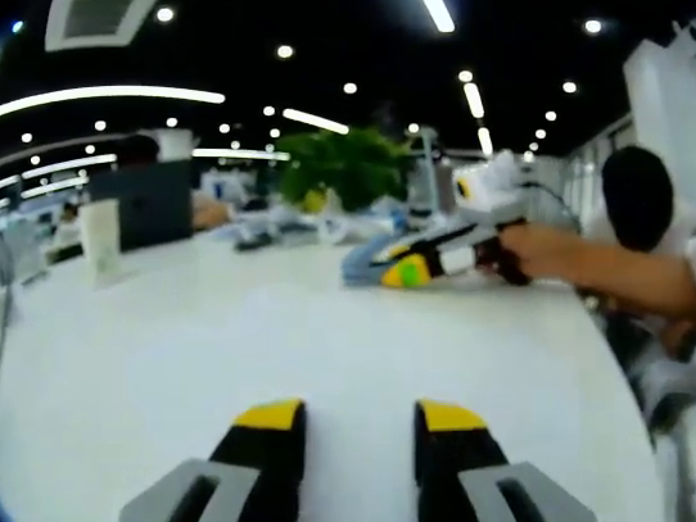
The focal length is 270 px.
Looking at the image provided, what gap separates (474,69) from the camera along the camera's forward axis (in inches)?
113.13

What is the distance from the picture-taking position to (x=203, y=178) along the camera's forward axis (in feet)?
16.468

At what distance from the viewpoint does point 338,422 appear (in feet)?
0.373

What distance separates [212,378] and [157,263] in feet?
1.378

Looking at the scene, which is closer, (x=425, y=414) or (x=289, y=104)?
(x=425, y=414)

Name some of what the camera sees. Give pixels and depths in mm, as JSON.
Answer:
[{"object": "green plant", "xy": [344, 164], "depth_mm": 530}, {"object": "blue punch", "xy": [367, 262], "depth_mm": 295}, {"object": "dark laptop", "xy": [152, 203], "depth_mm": 595}]

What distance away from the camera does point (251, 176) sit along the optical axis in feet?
18.040

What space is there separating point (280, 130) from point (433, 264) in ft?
19.865

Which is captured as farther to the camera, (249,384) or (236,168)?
(236,168)

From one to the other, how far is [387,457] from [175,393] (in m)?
0.123

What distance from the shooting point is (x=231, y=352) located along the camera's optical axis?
0.565 feet

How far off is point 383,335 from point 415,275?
0.104 metres

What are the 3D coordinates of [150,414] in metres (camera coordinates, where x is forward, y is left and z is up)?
(0.102, 0.110, -0.081)

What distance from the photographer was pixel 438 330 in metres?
0.201

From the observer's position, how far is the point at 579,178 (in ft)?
12.357

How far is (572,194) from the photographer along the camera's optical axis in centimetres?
407.6

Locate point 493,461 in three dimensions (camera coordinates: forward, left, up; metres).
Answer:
(0.056, -0.043, -0.059)
